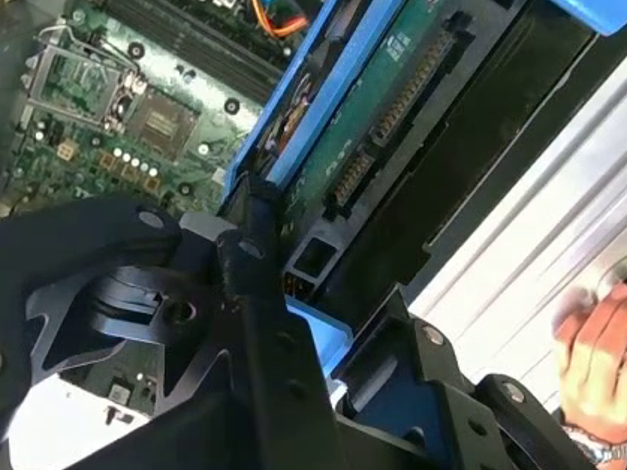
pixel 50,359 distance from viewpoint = 10.0 centimetres
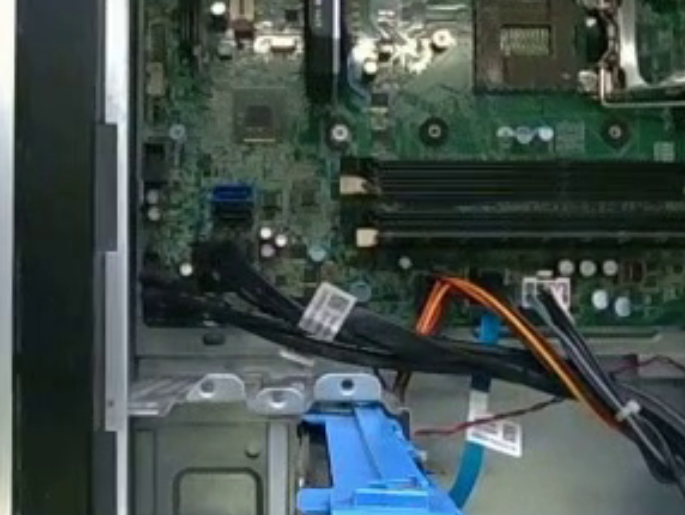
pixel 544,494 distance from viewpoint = 40.6 centimetres
